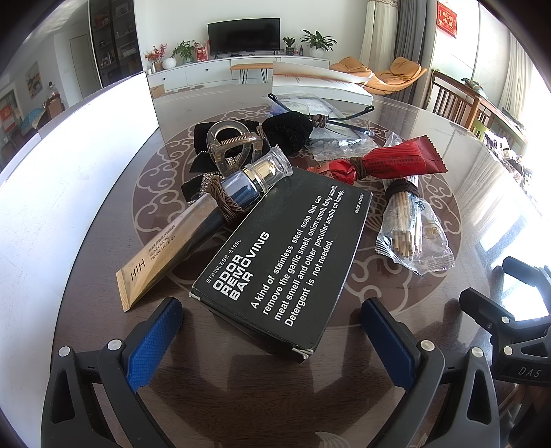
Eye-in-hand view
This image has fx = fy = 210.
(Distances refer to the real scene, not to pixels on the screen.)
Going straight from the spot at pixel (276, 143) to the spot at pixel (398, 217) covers 5.0 in.
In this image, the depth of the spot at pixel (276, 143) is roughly 7.3 in.
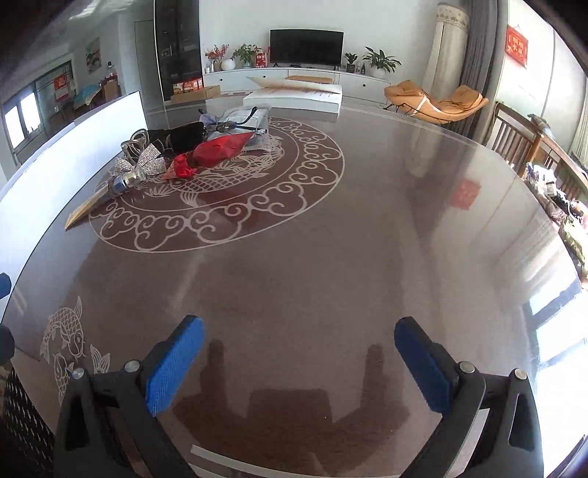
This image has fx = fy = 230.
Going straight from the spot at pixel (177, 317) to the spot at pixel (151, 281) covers 1.6 in.
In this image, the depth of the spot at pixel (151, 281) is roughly 5.6 in.
